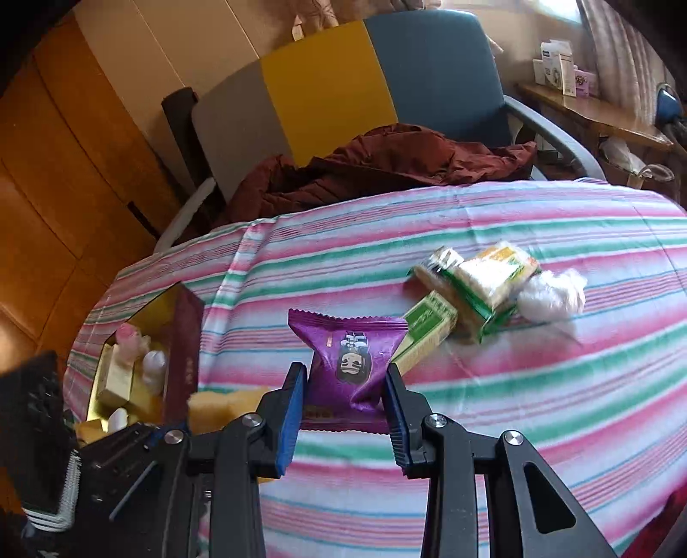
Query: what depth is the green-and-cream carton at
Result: Judging by eye, the green-and-cream carton is 201 millimetres from the camera.
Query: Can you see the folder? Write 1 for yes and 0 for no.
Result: 0
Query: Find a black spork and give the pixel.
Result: I can't answer that: there isn't a black spork in the photo.
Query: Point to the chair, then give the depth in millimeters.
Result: (x=326, y=90), 638 millimetres
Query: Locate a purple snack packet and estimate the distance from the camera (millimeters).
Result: (x=350, y=356), 110 millimetres
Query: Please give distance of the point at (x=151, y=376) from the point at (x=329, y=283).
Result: distance from the point at (x=151, y=376) to the point at (x=329, y=283) is roughly 270 millimetres
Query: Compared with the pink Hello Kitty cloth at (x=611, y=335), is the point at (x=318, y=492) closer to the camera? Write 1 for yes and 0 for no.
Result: This photo doesn't show any pink Hello Kitty cloth.
